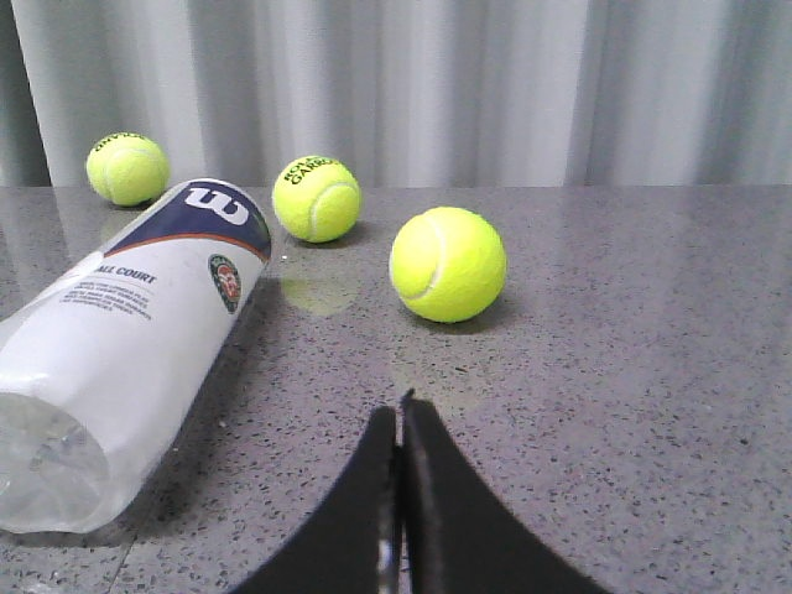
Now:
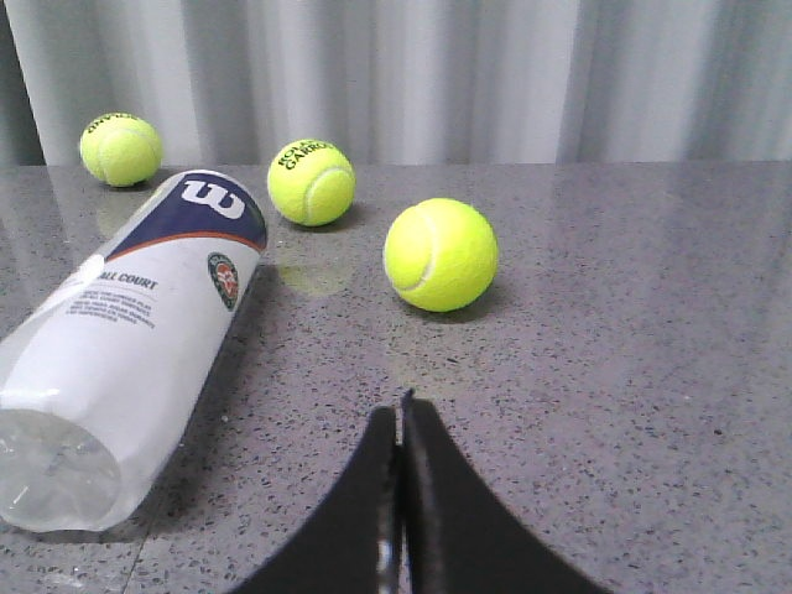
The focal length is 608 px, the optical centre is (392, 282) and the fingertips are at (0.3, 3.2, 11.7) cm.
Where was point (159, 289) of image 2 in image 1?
[157, 283]
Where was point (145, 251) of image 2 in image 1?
[145, 248]
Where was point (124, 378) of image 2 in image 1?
[116, 366]
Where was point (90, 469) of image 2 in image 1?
[76, 463]
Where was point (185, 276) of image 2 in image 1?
[185, 273]
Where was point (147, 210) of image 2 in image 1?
[150, 213]
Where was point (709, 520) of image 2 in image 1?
[741, 530]
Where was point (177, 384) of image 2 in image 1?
[173, 377]
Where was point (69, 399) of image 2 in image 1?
[57, 383]
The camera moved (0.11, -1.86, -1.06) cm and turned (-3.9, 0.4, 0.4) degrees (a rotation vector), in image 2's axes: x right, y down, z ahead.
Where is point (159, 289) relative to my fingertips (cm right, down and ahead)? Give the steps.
In image 1: (157, 283)
Lens distortion: small
With the camera's turn undone = (157, 283) rotated by (3.9, -0.4, -0.4) degrees = (151, 243)
Parallax in y = 243 - 289 = -46 px
Pixels from centre = 243 - 282 = -39 px
Depth = (focal length * move down - pixels from centre * move ahead) / parallax = (608 * (-1.86) - (-39) * (-1.06)) / (-46) = (-1130.88 - 41.34) / (-46) = -1172.22 / (-46) = 25.5 cm
Right of the camera = (x - centre x) * depth / focal length = (159 - 392) * 25.5 / 608 = -9.8 cm
Down from the camera = (y - centre y) * depth / focal length = (289 - 282) * 25.5 / 608 = 0.3 cm
From the fingertips = (right, down, depth) - fingertips = (-9.8, 0.3, 25.5) - (0.3, 3.2, 11.7) = (-10.1, -2.9, 13.8) cm
Between the fingers? no
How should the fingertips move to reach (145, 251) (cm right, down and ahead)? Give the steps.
In image 1: (145, 248)
Lens distortion: small
With the camera's turn undone = (145, 248) rotated by (3.9, -0.4, -0.4) degrees = (138, 208)
Parallax in y = 208 - 251 = -43 px
Pixels from centre = 208 - 282 = -74 px
Depth = (focal length * move down - pixels from centre * move ahead) / parallax = (608 * (-1.86) - (-74) * (-1.06)) / (-43) = (-1130.88 - 78.44) / (-43) = -1209.32 / (-43) = 28.1 cm
Right of the camera = (x - centre x) * depth / focal length = (145 - 392) * 28.1 / 608 = -11.4 cm
Down from the camera = (y - centre y) * depth / focal length = (251 - 282) * 28.1 / 608 = -1.4 cm
From the fingertips = (right, down, depth) - fingertips = (-11.4, -1.4, 28.1) - (0.3, 3.2, 11.7) = (-11.7, -4.6, 16.4) cm
Between the fingers? no
